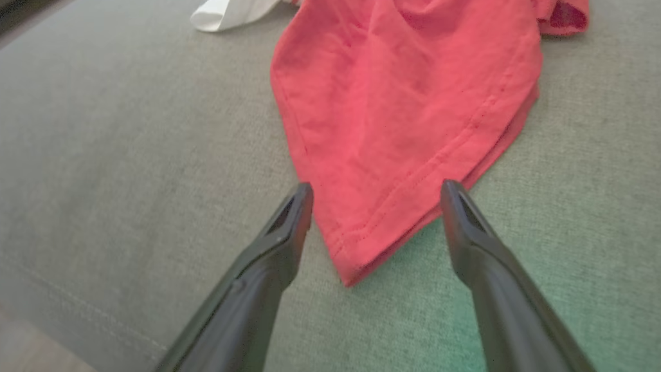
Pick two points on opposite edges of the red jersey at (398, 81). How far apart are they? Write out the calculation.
Actual size ≈ 19.9 cm
Opposite edges: (284, 127), (588, 6)
Size in the image = √((588 − 284)² + (127 − 6)²) = 327 px
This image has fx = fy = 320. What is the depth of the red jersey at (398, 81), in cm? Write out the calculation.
Distance from the camera = focal length × actual size ÷ size in the image = 320 × 19.9 ÷ 327 = 19.5 cm
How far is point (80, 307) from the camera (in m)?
0.161
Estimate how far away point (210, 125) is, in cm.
20.0
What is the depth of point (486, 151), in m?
0.152
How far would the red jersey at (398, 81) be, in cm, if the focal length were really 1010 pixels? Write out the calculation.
Distance from the camera = focal length × actual size ÷ size in the image = 1010 × 19.9 ÷ 327 = 61.5 cm
